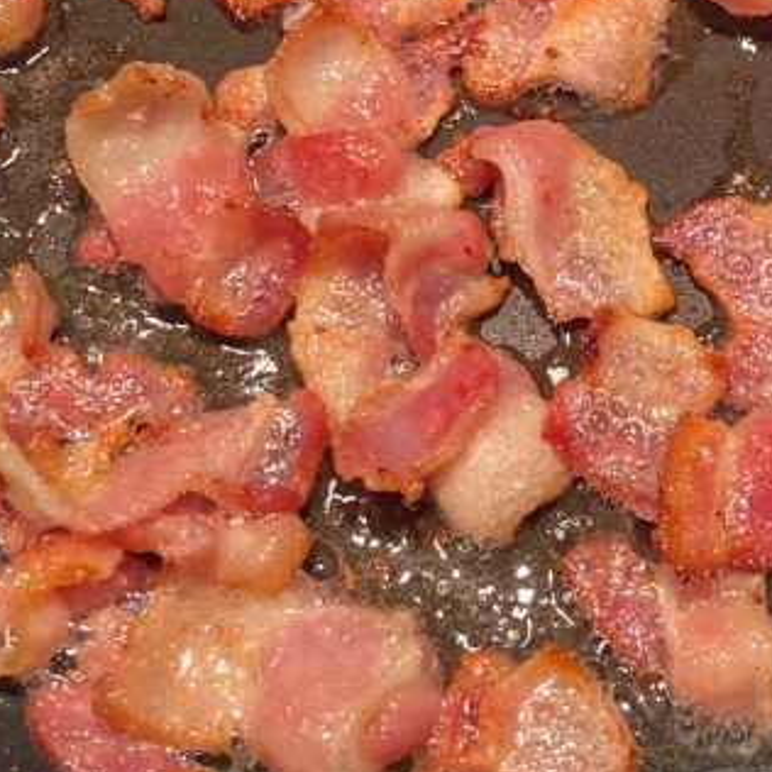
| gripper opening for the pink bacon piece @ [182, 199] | 2.7 centimetres. |
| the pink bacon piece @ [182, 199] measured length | 4.4 centimetres. |
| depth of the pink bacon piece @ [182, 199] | 34.7 centimetres. |
